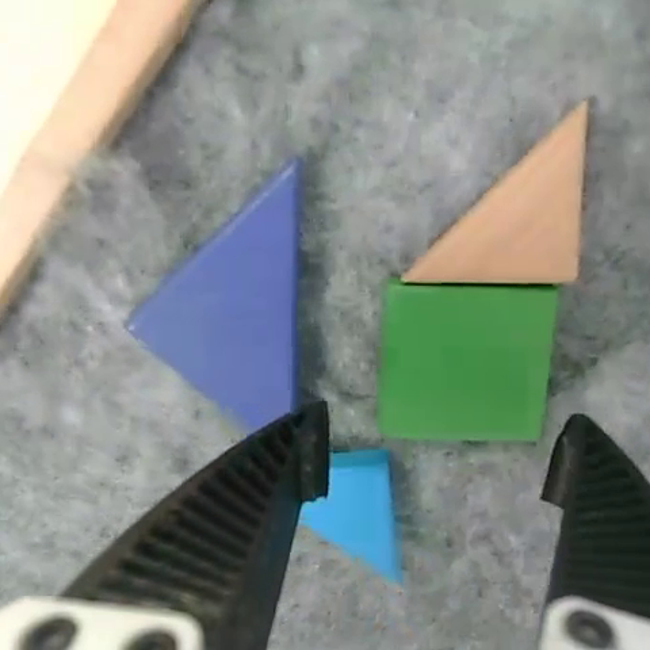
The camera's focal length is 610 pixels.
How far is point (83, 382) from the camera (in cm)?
13.9
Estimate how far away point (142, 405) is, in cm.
14.1
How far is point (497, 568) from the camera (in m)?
0.159
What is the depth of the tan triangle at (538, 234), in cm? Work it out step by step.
Real size ≈ 2.5 cm
Edge pixels: (492, 187), (577, 275)
Size in pixels = √((577 - 492)² + (275 - 187)²) = 122 px
Depth = focal length × real size / size in pixels = 610 × 2.5 / 122 = 12.5 cm
